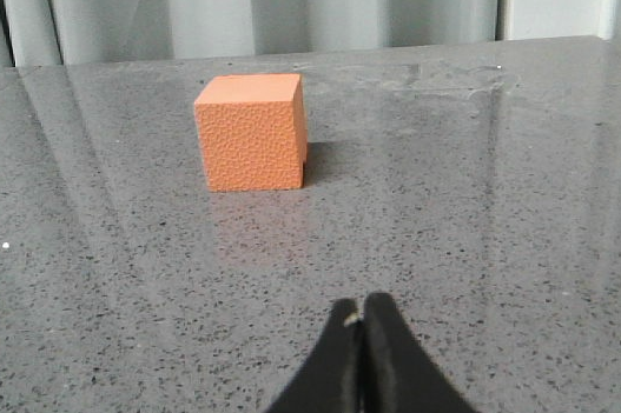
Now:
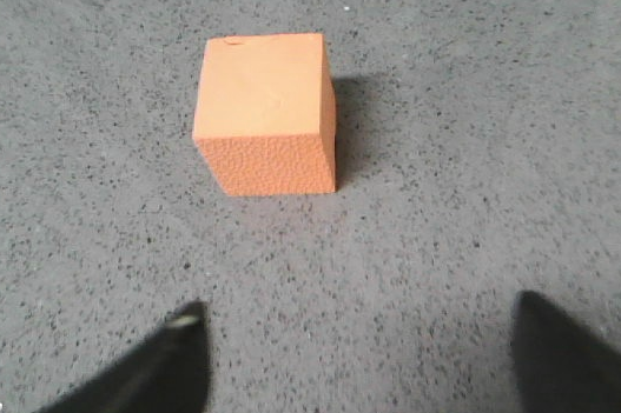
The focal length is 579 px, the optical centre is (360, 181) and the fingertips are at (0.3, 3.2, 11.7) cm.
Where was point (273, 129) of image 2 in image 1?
[256, 99]
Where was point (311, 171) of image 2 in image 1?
[282, 153]
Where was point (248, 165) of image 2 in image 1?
[232, 142]
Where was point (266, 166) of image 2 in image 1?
[247, 144]
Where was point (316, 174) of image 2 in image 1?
[286, 159]
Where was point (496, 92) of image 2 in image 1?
[436, 146]
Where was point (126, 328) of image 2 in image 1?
[97, 255]
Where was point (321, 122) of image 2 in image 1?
[293, 100]
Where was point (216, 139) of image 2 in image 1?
[211, 105]
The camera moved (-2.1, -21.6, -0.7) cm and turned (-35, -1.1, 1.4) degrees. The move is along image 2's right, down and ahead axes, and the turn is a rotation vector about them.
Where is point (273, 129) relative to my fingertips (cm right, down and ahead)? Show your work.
Same point in image 1: (256, 99)
Lens distortion: small
With the camera's turn undone = (256, 99) rotated by (35, 1.1, -1.4) degrees = (225, -355)
Parallax in y = -355 − 129 = -484 px
Pixels from centre = -355 − 181 = -536 px
Depth = (focal length × move down − pixels from centre × move ahead) / parallax = (579 × (-21.6) − (-536) × (-0.7)) / (-484) = (-12506.4 − 375.2) / (-484) = -12881.6 / (-484) = 26.6 cm
Right of the camera = (x − centre x) × depth / focal length = (273 − 360) × 26.6 / 579 = -4.0 cm
Down from the camera = (y − centre y) × depth / focal length = (129 − 181) × 26.6 / 579 = -2.4 cm
Offset = (right, down, depth) − fingertips = (-4.0, -2.4, 26.6) − (0.3, 3.2, 11.7) = (-4.3, -5.6, 14.9) cm
Between the fingers? no
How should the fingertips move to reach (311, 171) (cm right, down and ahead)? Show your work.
Same point in image 1: (282, 153)
Lens distortion: small
With the camera's turn undone = (282, 153) rotated by (35, 1.1, -1.4) degrees = (269, -264)
Parallax in y = -264 − 171 = -435 px
Pixels from centre = -264 − 181 = -445 px
Depth = (focal length × move down − pixels from centre × move ahead) / parallax = (579 × (-21.6) − (-445) × (-0.7)) / (-435) = (-12506.4 − 311.5) / (-435) = -12817.9 / (-435) = 29.5 cm
Right of the camera = (x − centre x) × depth / focal length = (311 − 360) × 29.5 / 579 = -2.5 cm
Down from the camera = (y − centre y) × depth / focal length = (171 − 181) × 29.5 / 579 = -0.5 cm
Offset = (right, down, depth) − fingertips = (-2.5, -0.5, 29.5) − (0.3, 3.2, 11.7) = (-2.8, -3.7, 17.8) cm
Between the fingers? no
